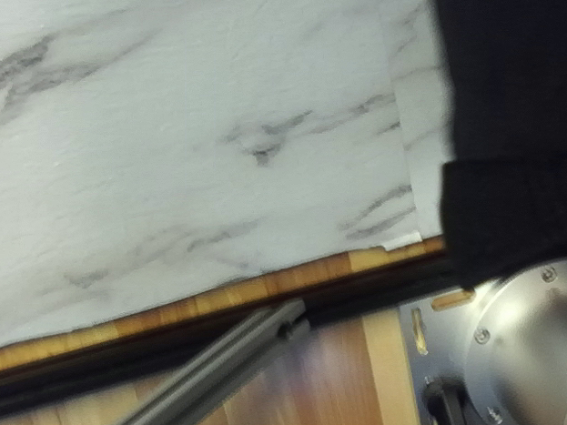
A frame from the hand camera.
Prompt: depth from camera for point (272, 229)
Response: Approx. 0.536 meters

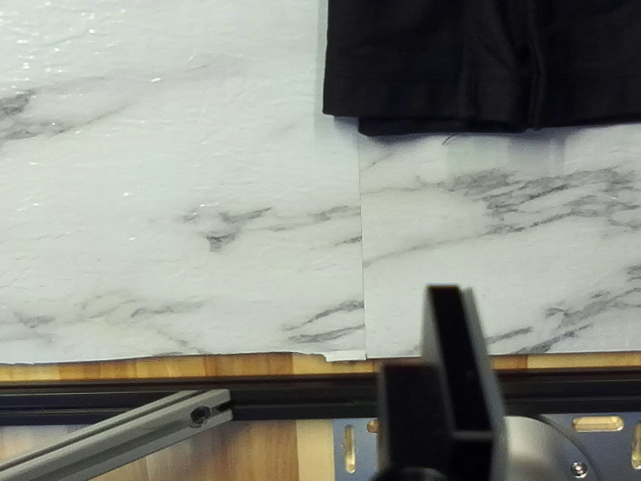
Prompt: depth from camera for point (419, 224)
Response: Approx. 0.514 meters

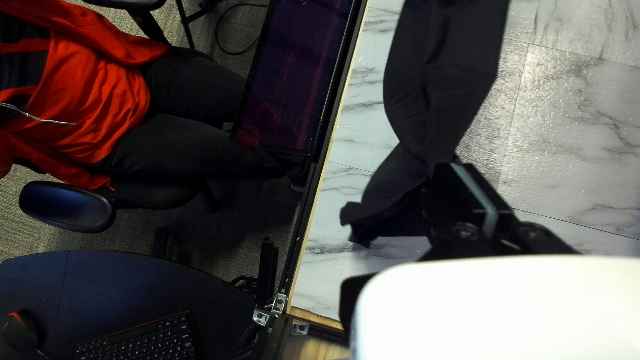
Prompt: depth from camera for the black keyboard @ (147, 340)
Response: Approx. 0.811 meters

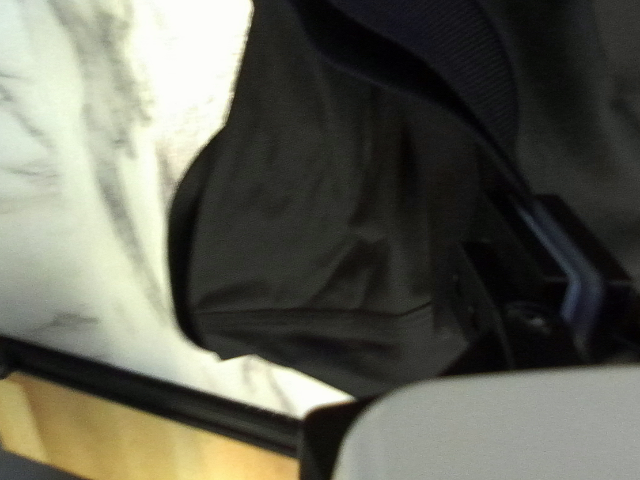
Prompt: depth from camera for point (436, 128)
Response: Approx. 0.212 meters

